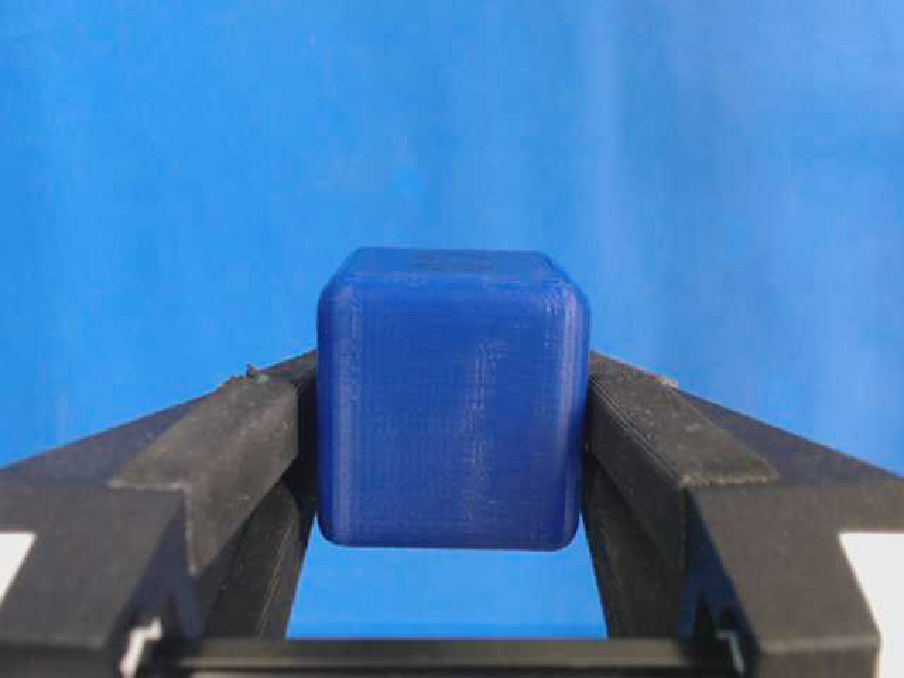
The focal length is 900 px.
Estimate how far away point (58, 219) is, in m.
0.359
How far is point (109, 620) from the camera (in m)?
0.088
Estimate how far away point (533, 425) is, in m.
0.127
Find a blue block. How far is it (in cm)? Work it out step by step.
Position in the image: (454, 349)
Endpoints: (319, 395), (586, 402)
Span in pixels = sqrt((586 - 319)^2 + (402 - 395)^2) = 267 px
True span ≈ 3.8 cm
Depth = focal length * true span / span in pixels = 900 * 3.8 / 267 = 12.8 cm
